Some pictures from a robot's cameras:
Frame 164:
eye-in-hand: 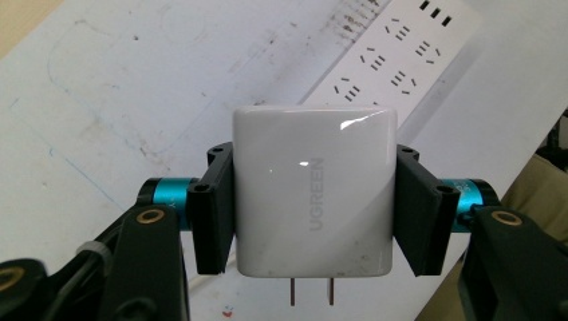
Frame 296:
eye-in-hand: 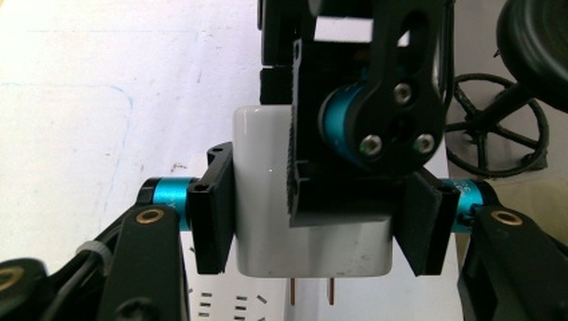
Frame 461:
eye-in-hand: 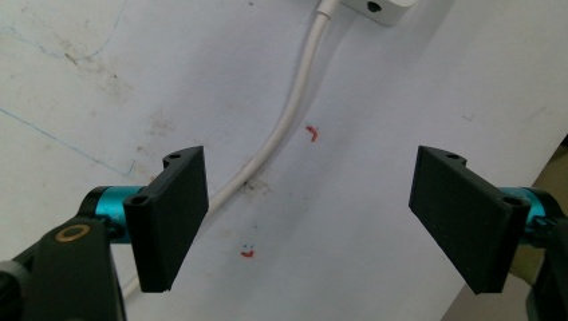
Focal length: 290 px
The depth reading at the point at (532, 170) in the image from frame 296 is 86.9 centimeters.
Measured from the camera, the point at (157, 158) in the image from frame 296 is 27.1 centimeters away.
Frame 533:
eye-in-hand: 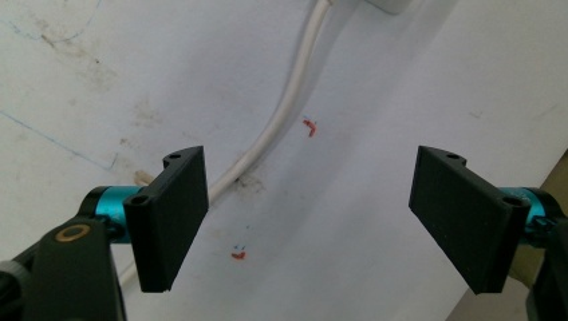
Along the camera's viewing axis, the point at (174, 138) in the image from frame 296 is 27.7 centimeters out.
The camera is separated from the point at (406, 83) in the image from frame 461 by 18.8 centimeters.
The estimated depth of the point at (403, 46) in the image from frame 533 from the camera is 17.4 centimeters.
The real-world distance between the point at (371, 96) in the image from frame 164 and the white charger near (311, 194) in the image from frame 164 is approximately 22.0 centimeters.
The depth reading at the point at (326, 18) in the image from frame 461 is 17.2 centimeters.
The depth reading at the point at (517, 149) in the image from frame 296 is 90.1 centimeters.
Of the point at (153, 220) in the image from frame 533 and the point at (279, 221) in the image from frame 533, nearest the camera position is the point at (153, 220) in the image from frame 533.
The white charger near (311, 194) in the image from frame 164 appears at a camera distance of 8.8 centimeters.
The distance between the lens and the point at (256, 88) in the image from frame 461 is 19.3 centimeters.
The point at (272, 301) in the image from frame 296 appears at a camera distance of 20.0 centimeters.
